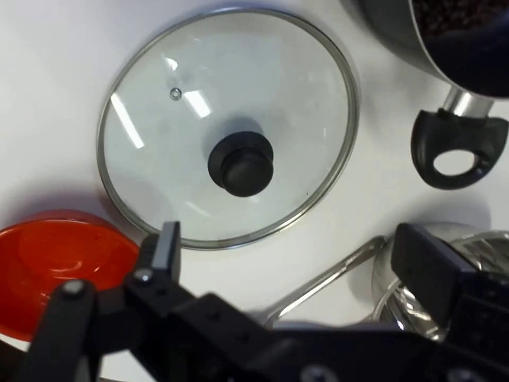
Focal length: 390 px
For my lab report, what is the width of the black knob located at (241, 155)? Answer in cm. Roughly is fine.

5 cm

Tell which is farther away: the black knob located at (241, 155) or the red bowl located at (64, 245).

the red bowl

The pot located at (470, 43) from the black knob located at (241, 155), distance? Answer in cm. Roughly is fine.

23 cm

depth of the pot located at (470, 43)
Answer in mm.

342 mm

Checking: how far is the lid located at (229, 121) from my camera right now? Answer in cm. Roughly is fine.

36 cm

